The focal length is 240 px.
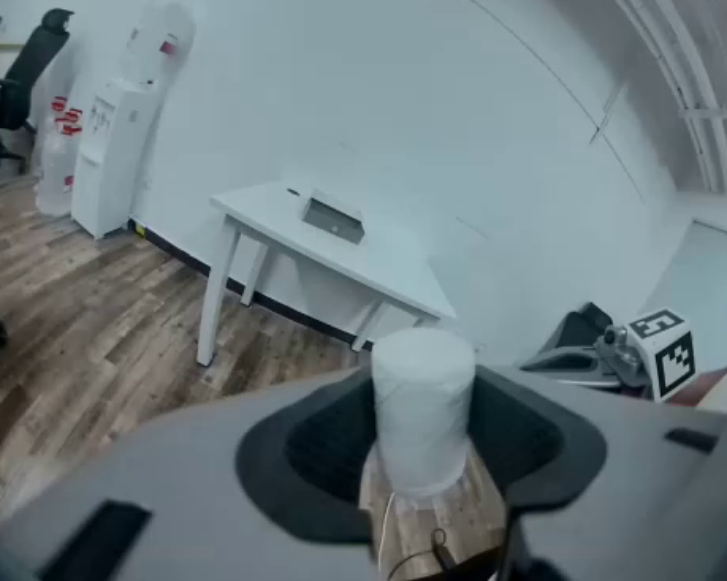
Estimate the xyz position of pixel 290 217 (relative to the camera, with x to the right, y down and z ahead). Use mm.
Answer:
(-254, -241, 798)

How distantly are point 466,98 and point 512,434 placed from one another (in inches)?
51.92

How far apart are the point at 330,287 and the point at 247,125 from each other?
93.5 centimetres

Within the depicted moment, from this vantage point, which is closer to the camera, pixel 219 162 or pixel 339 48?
pixel 339 48

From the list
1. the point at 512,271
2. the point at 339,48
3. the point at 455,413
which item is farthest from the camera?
the point at 512,271

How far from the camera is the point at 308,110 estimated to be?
0.92m

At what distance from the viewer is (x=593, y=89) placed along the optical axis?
0.70m

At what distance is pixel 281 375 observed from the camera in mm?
1188

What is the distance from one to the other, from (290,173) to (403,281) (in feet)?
2.48

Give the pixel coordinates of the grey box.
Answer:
(331, 217)

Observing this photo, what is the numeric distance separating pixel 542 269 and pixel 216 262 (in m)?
1.81

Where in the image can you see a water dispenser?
(117, 151)

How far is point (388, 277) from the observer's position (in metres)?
0.82

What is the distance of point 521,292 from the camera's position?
4.741 feet

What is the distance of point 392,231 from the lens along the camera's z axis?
4.025ft

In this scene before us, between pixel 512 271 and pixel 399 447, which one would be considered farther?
pixel 512 271

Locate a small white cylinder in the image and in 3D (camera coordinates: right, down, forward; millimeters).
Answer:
(423, 398), at (24, 47, 97)

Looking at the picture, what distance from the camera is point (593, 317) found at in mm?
1474

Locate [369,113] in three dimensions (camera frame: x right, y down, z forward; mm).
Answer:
(-6, -804, 924)

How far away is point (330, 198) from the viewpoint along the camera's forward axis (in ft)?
3.22
